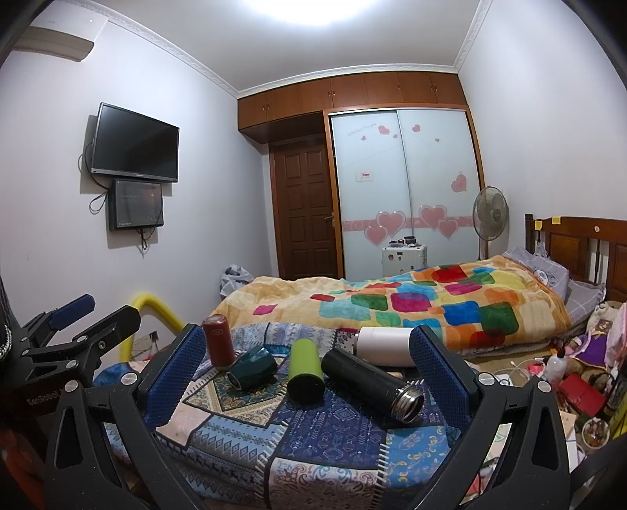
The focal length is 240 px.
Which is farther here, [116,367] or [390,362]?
[116,367]

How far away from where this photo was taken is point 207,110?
6.062 feet

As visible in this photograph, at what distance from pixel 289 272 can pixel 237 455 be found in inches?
116.46

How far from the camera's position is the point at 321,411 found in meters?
0.341

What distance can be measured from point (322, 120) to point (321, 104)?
0.248 metres

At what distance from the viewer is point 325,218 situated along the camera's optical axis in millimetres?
2941

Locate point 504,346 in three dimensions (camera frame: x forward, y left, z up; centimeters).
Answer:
(59.5, -69.5, -30.4)

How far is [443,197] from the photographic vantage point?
1983 millimetres

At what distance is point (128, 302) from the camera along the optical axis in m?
1.131

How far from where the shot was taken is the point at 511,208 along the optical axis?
4.531 ft

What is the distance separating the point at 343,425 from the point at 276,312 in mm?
571

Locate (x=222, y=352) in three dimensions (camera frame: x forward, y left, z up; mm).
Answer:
(479, 183, -199)

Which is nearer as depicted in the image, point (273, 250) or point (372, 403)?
point (372, 403)

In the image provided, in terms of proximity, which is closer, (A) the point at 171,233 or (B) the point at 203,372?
(B) the point at 203,372

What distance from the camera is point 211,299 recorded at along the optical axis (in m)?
1.941

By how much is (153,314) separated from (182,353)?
1.585 metres

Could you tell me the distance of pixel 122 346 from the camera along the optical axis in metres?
1.026

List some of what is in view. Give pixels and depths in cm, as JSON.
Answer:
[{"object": "black flask", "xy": [372, 380], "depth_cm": 33.1}, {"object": "dark green faceted cup", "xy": [252, 367], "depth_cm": 42.0}, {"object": "red cup", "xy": [218, 340], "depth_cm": 47.3}, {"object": "white flask", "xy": [384, 345], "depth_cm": 43.4}, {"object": "lime green cup", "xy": [305, 374], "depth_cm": 36.3}]
